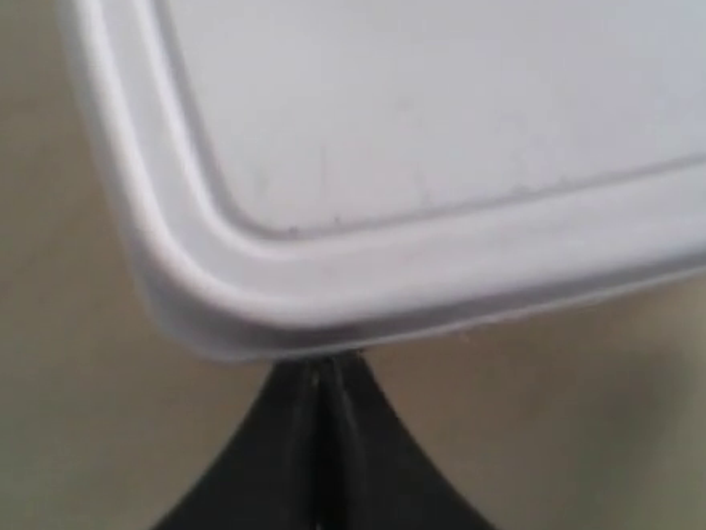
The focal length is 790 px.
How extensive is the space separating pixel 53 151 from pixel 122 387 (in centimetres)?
5.6

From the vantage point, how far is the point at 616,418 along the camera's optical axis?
178mm

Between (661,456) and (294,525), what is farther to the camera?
(661,456)

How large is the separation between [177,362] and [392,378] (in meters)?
0.046

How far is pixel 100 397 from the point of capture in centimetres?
16.6

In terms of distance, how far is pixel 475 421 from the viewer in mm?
174

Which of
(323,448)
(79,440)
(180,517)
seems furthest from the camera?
(79,440)

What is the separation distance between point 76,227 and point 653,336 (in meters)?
0.131

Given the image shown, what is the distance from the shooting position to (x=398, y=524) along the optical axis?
76mm

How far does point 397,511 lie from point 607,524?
110 mm

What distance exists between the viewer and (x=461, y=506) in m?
0.080

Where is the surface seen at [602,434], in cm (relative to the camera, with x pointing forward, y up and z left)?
(17.7, -3.6, -5.3)

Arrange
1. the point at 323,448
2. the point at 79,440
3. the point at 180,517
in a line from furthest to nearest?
the point at 79,440 > the point at 323,448 > the point at 180,517

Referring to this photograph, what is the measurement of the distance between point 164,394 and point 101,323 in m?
0.020

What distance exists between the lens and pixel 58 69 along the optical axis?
181mm

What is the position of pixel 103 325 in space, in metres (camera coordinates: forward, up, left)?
(0.169, -0.013, 0.053)

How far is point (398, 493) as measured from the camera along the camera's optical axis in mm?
82

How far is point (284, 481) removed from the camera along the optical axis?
0.273ft

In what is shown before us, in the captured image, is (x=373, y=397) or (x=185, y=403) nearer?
(x=373, y=397)

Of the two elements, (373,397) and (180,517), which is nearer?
(180,517)

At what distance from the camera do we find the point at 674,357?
18.3 cm

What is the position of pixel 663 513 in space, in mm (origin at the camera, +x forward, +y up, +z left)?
(175, -51, -65)

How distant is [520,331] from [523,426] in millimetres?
20
